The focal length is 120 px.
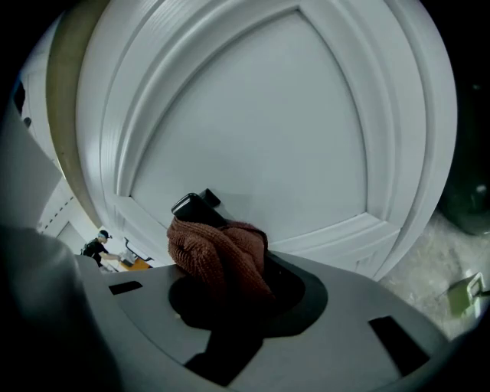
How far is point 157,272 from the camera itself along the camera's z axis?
51 mm

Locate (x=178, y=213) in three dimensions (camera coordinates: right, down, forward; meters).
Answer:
(-0.053, 0.013, 0.079)

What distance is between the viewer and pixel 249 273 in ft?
0.218

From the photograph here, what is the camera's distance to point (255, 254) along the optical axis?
0.078m

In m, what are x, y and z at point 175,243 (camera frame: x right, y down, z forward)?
(-0.049, 0.033, 0.067)

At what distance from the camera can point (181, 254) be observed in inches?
2.49

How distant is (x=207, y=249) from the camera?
0.208ft

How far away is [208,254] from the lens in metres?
0.063

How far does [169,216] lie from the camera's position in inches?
3.68

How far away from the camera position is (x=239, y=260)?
6.9cm

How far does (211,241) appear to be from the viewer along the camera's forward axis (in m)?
0.069
